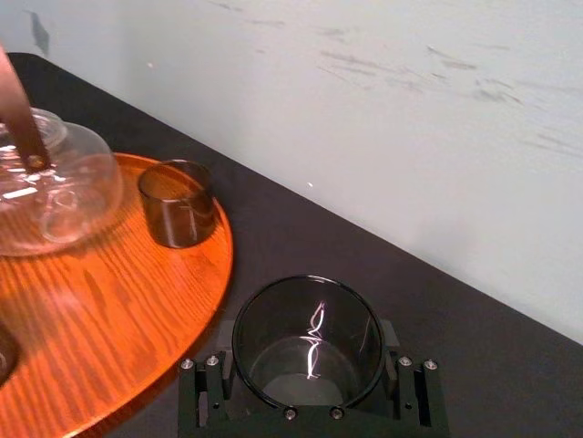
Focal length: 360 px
Query: the depth at pixel (x=208, y=339) in millimeters? Digits only.
Result: 279
Query: Please give distance of pixel (x=285, y=364) from pixel (x=476, y=134). (Unit: millimeters) Digits only.
Result: 239
Query: Give me the depth of pixel (x=540, y=345). (Unit: millimeters) Digits only.
Result: 304
Query: For this image, determine the depth of pixel (x=191, y=331). (Unit: millimeters) Digits only.
Result: 275
Query: Estimate how far from the lens pixel (x=285, y=364) is. (Unit: millimeters) Digits only.
Result: 188
Query: Compute the depth of pixel (x=476, y=134) in camera coordinates. (Unit: millimeters) Digits only.
Result: 294
Query: What is the depth value of pixel (x=216, y=279) in millimeters? Digits only.
Result: 318
Query: What's the distance from my viewpoint to pixel (x=238, y=309) in millimeters? Digits only.
Result: 301
